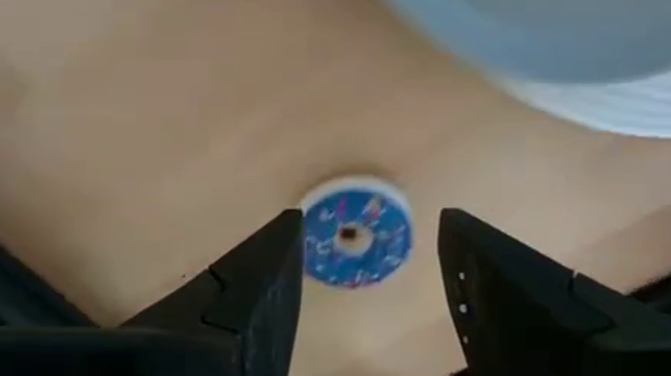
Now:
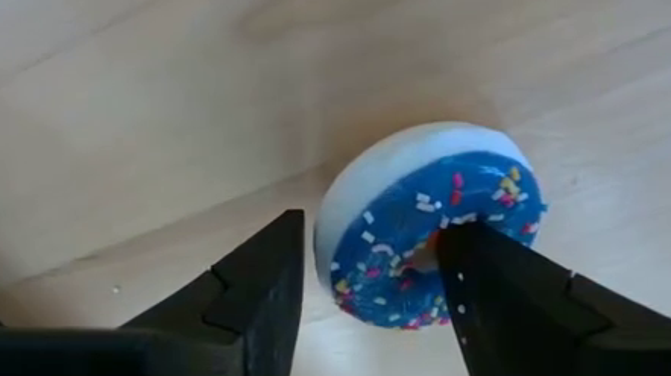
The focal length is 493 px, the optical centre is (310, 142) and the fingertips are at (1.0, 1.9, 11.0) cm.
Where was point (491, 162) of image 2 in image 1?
[381, 197]
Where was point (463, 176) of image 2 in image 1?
[368, 205]
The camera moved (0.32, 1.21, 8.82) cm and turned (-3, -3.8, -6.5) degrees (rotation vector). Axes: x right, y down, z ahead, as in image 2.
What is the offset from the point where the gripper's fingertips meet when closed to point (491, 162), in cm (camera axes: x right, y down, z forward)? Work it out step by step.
Match in image 1: (381, 197)
Lens distortion: small
Without the rotation = (381, 197) rotated by (3, 3.8, 6.5) degrees = (409, 181)
Parallax in x = 409 - 491 = -82 px
Pixels from centre = 409 - 310 = 99 px
Depth = (focal length * move right - pixels from centre * move ahead) / parallax = (493 * 0.32 - 99 * 8.82) / (-82) = (157.76 - 873.18) / (-82) = -715.42 / (-82) = 8.7 cm
Right of the camera = (x - centre x) * depth / focal length = (491 - 310) * 8.7 / 493 = 3.2 cm
Down from the camera = (y - centre y) * depth / focal length = (162 - 142) * 8.7 / 493 = 0.4 cm
From the fingertips = (right, down, depth) - fingertips = (3.2, 0.4, 8.7) - (1.0, 1.9, 11.0) = (2.2, -1.5, -2.3) cm
If I closed now, would that point be between the fingertips? no
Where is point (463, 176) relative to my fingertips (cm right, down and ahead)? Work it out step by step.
Match in image 1: (368, 205)
Lens distortion: small
Without the rotation = (368, 205) rotated by (3, 3.8, 6.5) degrees = (395, 187)
Parallax in x = 395 - 463 = -68 px
Pixels from centre = 395 - 310 = 85 px
Depth = (focal length * move right - pixels from centre * move ahead) / parallax = (493 * 0.32 - 85 * 8.82) / (-68) = (157.76 - 749.7) / (-68) = -591.94 / (-68) = 8.7 cm
Right of the camera = (x - centre x) * depth / focal length = (463 - 310) * 8.7 / 493 = 2.7 cm
Down from the camera = (y - centre y) * depth / focal length = (176 - 142) * 8.7 / 493 = 0.6 cm
From the fingertips = (right, down, depth) - fingertips = (2.7, 0.6, 8.7) - (1.0, 1.9, 11.0) = (1.7, -1.3, -2.3) cm
If I closed now, would that point be between the fingertips? no
